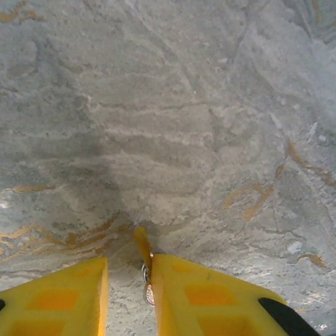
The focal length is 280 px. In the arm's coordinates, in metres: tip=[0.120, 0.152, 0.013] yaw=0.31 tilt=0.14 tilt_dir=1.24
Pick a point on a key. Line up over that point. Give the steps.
Key: pixel (148, 284)
Where the gripper would land: (130, 260)
Gap right in the image ≈ 0.006 m
Gap up in the image ≈ -0.011 m
Image right, in the arm's axes = (cos(yaw), sin(yaw)) = (cos(0.31), sin(0.31)) = (0.952, 0.305)
Image up, in the arm's axes = (-sin(yaw), cos(yaw)) = (-0.305, 0.952)
Move = gap right · image right + gap up · image up = 0.006 · (0.952, 0.305) + (-0.011) · (-0.305, 0.952) = (0.009, -0.009) m
Goal = tip + move = (0.120, 0.152) + (0.009, -0.009) = (0.129, 0.143) m
Length of the move = √(0.009² + (-0.009)²) = 0.013 m
Lined up before the move (within 0.02 m)? 0.013 < 0.02, so yes
